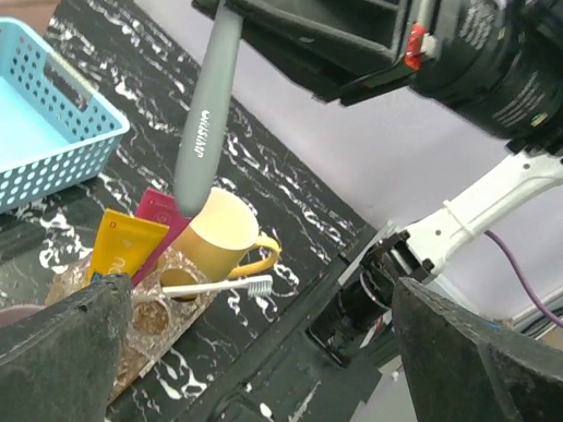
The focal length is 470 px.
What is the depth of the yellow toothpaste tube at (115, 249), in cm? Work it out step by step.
Physical size ≈ 3.8 cm
Opposite edges: (95, 244), (146, 258)
Apparent size = √((146 − 95)² + (258 − 244)²) = 53 px
Depth = focal length × physical size ÷ apparent size = 470 × 3.8 ÷ 53 = 33.7 cm
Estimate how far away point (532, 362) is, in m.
0.079
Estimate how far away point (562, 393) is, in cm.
6.4
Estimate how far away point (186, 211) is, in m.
0.175
